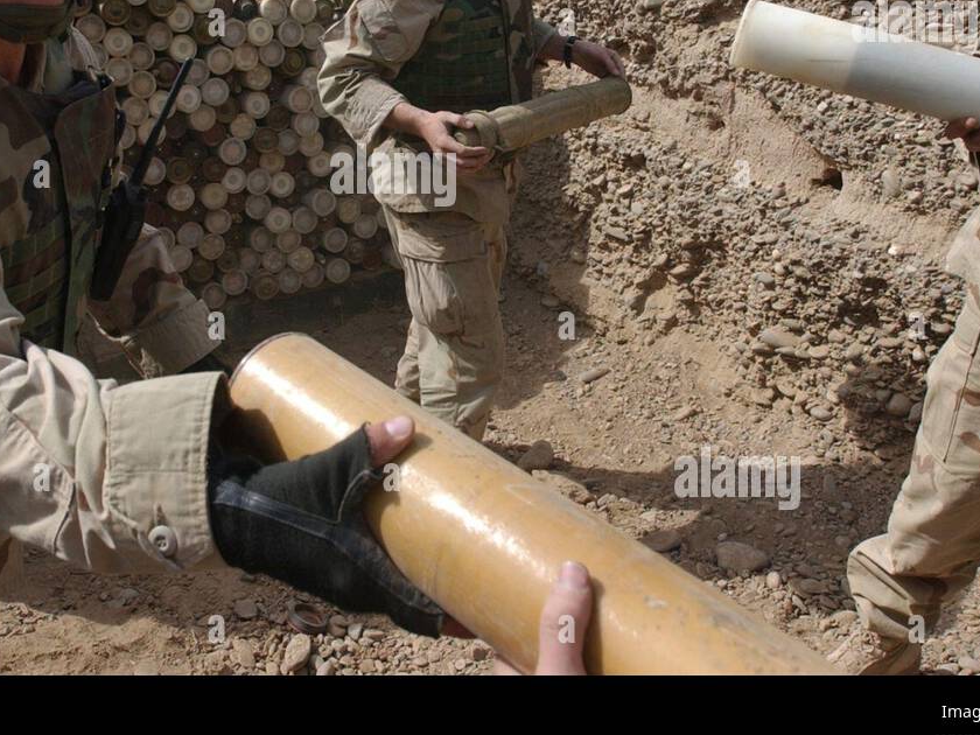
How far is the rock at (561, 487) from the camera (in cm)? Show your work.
Endpoints: (536, 470), (593, 501)
Physical span ≈ 30.1 cm
Span in pixels = sqrt((593 - 536)^2 + (501 - 470)^2) = 65 px
Focal length ≈ 1020 px
Depth = focal length * physical span / span in pixels = 1020 * 30.1 / 65 = 472.3 cm
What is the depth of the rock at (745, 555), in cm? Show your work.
Endpoints: (714, 551), (769, 565)
Physical span ≈ 23.2 cm
Span in pixels = sqrt((769 - 714)^2 + (565 - 551)^2) = 57 px
Depth = focal length * physical span / span in pixels = 1020 * 23.2 / 57 = 415.2 cm
